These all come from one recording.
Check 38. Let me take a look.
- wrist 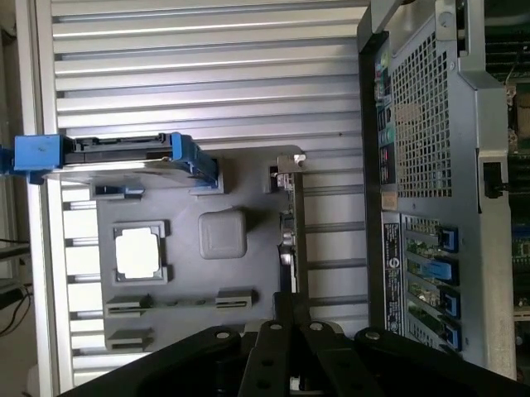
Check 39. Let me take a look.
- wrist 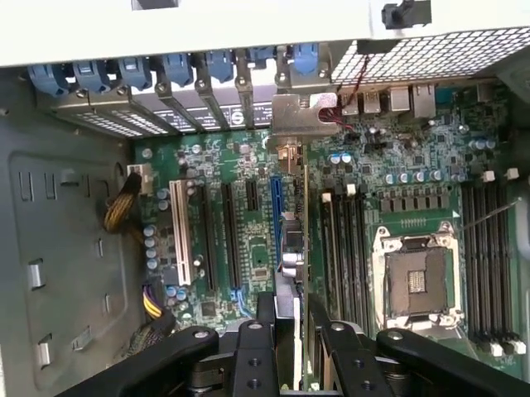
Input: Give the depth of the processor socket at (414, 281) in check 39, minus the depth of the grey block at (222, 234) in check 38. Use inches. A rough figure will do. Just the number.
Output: 3
